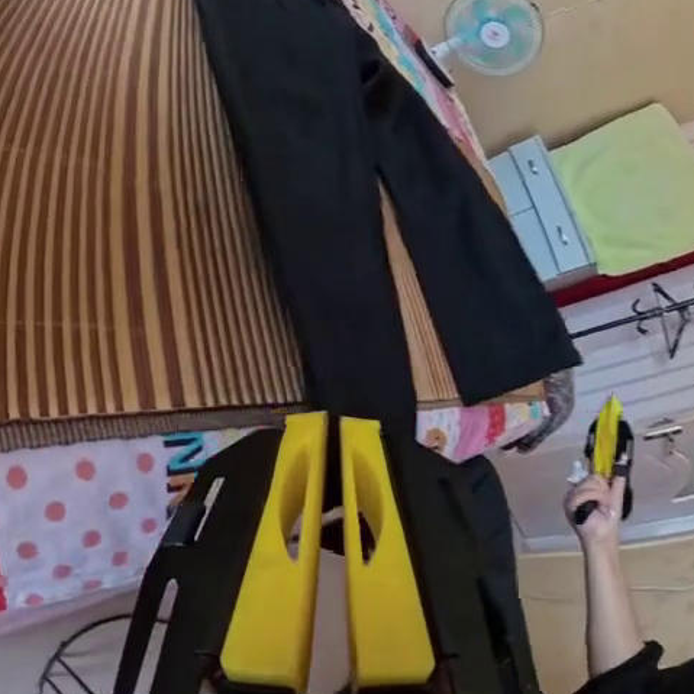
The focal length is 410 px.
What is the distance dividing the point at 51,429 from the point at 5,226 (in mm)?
110

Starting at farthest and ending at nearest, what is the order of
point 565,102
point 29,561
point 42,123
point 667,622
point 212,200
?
point 565,102
point 667,622
point 212,200
point 42,123
point 29,561

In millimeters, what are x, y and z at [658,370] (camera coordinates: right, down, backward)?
(2024, 57, -2225)

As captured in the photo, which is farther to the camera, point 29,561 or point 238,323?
point 238,323

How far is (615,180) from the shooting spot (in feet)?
7.169

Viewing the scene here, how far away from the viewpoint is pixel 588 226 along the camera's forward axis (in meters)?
2.244

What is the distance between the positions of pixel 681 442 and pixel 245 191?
249.1 cm

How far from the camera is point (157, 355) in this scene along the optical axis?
21.3 cm

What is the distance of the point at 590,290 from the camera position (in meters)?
2.427

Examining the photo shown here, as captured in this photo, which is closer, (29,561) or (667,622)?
(29,561)

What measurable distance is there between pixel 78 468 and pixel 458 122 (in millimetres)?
1611

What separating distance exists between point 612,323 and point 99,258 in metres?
2.766

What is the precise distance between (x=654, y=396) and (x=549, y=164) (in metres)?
1.596

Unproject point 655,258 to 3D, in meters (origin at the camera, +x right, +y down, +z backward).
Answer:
(1.816, -0.608, -2.039)

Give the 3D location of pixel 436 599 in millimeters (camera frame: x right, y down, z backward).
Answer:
(17, 46, -65)

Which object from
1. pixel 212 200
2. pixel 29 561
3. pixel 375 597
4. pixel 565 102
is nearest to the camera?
pixel 375 597

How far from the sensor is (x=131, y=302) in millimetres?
211

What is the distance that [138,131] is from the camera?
0.253 m

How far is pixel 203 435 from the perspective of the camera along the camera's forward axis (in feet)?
0.737

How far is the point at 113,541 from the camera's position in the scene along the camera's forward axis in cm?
17.5

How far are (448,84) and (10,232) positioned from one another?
69.61 inches

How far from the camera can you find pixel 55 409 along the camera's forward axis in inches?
6.27

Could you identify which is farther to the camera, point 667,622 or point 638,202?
point 638,202
